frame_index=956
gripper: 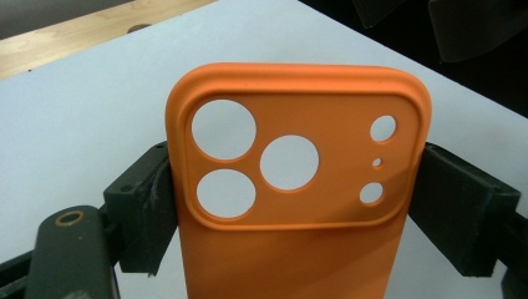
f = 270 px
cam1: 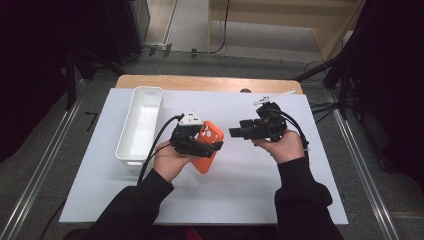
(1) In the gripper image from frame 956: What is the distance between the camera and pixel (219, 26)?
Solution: 388 millimeters
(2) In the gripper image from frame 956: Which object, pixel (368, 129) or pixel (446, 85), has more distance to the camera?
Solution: pixel (446, 85)
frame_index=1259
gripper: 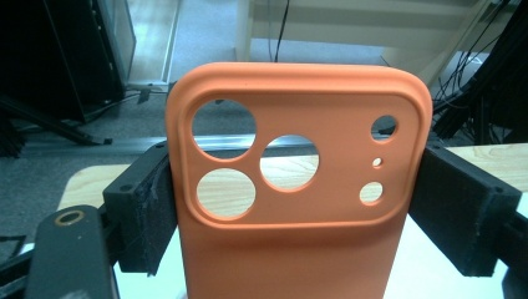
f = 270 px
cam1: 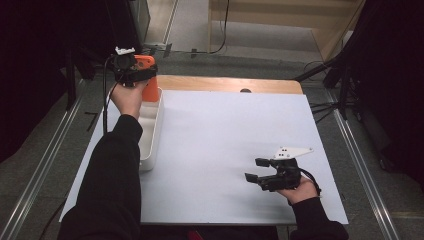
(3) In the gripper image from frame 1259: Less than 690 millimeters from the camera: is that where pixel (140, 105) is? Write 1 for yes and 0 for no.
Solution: 0
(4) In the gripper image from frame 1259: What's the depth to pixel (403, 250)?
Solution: 279 millimeters
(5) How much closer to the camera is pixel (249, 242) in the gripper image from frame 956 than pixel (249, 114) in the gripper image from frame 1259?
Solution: 1374 millimeters
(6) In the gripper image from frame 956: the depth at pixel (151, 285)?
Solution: 183 millimeters
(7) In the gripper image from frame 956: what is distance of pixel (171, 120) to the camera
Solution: 68 millimeters
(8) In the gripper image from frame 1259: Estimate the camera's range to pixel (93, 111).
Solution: 1289 millimeters
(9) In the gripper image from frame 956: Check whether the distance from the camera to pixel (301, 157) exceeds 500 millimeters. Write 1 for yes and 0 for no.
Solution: 0
